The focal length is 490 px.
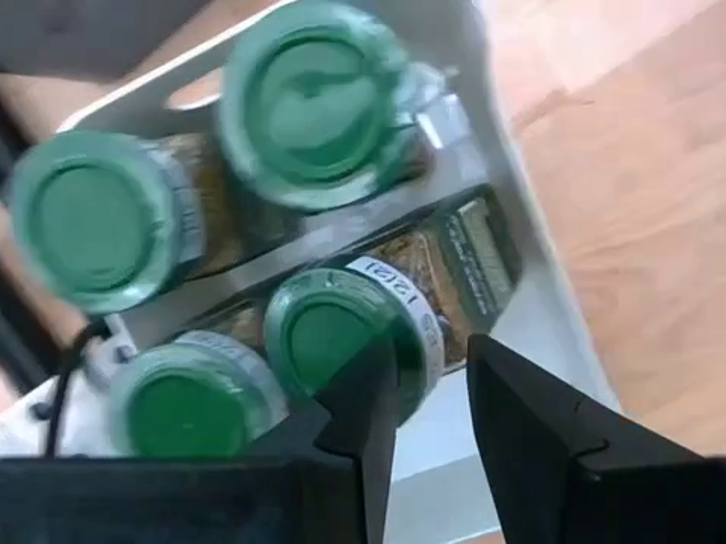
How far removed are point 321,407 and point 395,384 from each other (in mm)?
23

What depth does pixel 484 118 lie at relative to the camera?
0.202 m

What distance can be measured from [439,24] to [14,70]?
0.156m

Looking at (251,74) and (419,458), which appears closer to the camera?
(251,74)

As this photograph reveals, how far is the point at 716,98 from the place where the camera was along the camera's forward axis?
19.3cm

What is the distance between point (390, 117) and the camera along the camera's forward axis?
10.4 cm

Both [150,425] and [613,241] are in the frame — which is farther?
[613,241]

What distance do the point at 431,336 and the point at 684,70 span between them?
0.170 meters

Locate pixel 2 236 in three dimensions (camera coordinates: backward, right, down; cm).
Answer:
(-24.1, -17.4, -1.7)

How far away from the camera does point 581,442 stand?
6.0 cm

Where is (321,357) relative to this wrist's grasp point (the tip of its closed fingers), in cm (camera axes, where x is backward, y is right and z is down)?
(-0.5, -2.4, 0.0)

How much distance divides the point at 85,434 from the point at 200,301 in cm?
10.4

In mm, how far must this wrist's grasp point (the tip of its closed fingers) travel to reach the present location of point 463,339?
22

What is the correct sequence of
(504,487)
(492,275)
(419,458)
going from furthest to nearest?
1. (419,458)
2. (492,275)
3. (504,487)

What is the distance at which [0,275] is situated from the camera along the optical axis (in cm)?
23.8

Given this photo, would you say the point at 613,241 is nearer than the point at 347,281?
No

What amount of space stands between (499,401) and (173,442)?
0.083m

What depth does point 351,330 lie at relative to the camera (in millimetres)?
110

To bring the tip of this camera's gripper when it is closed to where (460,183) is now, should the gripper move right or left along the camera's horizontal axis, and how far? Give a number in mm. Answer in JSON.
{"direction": "right", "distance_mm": 28}

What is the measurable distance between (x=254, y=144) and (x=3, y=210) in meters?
0.197

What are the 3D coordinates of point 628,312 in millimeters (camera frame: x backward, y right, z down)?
(-213, 118, 18)

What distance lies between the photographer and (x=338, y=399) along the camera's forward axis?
0.244 ft

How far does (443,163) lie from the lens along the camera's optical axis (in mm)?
208

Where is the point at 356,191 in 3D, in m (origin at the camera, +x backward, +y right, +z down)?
(-0.109, -0.001, -0.018)

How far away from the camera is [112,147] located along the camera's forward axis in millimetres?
114

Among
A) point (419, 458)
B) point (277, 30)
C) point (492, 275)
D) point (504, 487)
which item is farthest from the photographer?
point (419, 458)

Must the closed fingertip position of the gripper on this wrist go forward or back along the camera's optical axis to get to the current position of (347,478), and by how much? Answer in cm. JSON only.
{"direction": "back", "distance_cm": 5.5}
